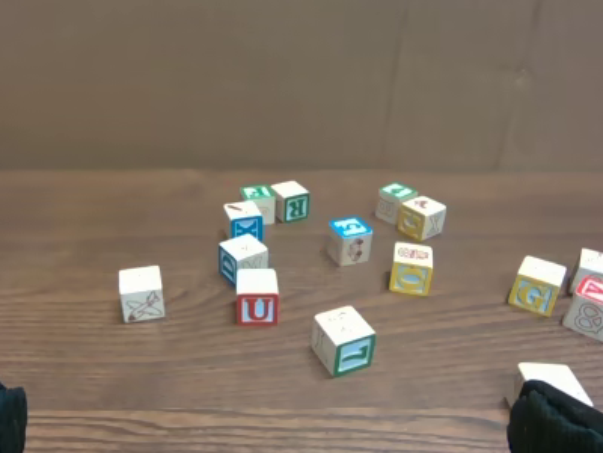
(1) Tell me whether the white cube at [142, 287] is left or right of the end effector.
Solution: Left.
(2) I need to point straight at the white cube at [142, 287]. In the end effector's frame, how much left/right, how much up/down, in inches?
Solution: 3.0 inches to the left and 4.7 inches down.
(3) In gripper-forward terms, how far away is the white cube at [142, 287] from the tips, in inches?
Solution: 9.1 inches.
